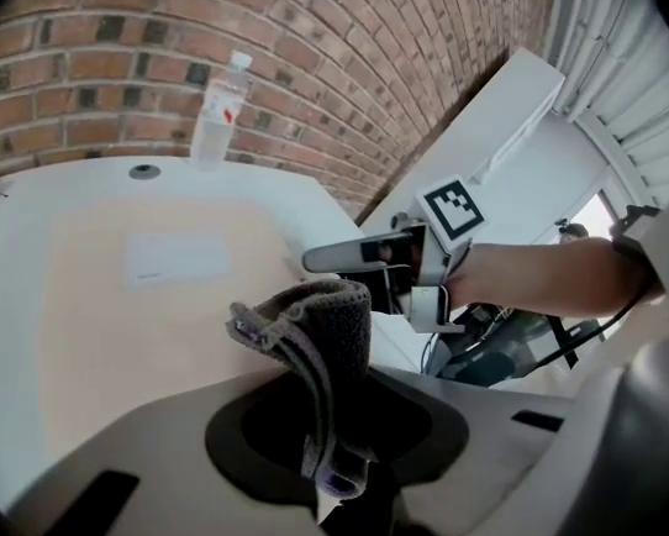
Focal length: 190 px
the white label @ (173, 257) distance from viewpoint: 0.190 m.
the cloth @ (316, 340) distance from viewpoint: 0.057 m.
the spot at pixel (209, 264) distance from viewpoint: 0.216 m.
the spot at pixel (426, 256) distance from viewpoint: 0.155 m.
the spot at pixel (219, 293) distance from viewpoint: 0.204 m.
